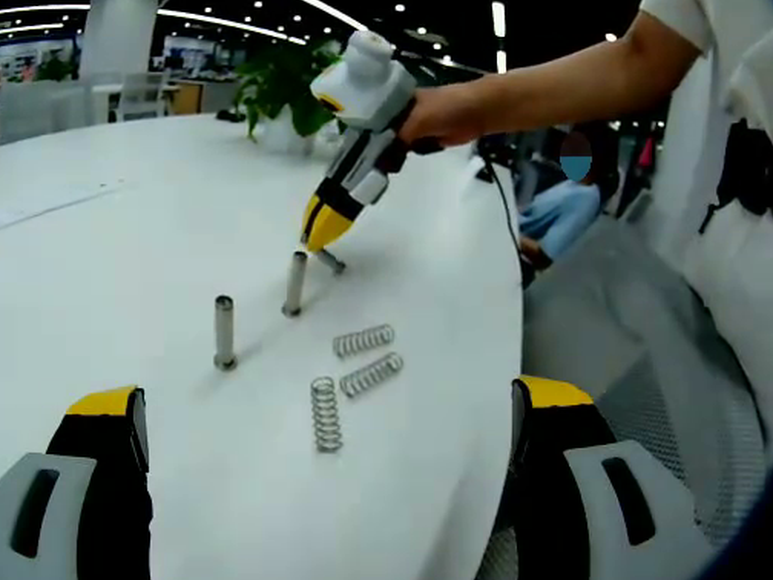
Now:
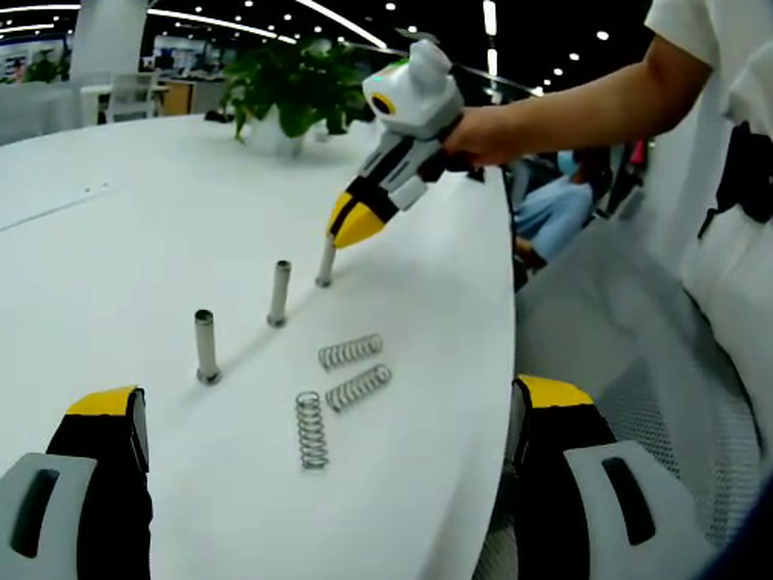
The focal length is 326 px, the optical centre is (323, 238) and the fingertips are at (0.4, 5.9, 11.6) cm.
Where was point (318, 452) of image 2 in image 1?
[333, 436]
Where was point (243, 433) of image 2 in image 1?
[258, 418]
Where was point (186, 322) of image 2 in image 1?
[202, 311]
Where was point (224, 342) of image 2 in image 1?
[241, 331]
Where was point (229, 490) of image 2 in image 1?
[243, 474]
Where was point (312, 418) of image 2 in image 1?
[326, 403]
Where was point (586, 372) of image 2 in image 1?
[591, 368]
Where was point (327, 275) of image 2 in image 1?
[339, 268]
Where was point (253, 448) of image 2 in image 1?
[268, 433]
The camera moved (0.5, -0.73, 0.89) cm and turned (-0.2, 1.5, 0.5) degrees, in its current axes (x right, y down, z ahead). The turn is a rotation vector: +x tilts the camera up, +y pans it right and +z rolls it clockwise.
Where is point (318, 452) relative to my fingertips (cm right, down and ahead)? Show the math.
In image 1: (333, 436)
Lens distortion: too large to triangulate
Depth ≈ 17.0 cm
Right of the camera ≈ -0.3 cm
Down from the camera ≈ 13.2 cm
Offset = (right, down, depth) − fingertips = (-0.3, 13.2, 17.0) − (0.4, 5.9, 11.6) = (-0.7, 7.3, 5.4) cm
Is that point where the fingertips would close? no
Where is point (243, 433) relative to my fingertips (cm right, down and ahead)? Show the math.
In image 1: (258, 418)
Lens distortion: too large to triangulate
Depth ≈ 17.2 cm
Right of the camera ≈ -5.0 cm
Down from the camera ≈ 12.2 cm
Offset = (right, down, depth) − fingertips = (-5.0, 12.2, 17.2) − (0.4, 5.9, 11.6) = (-5.4, 6.3, 5.6) cm
Is that point where the fingertips would close? no
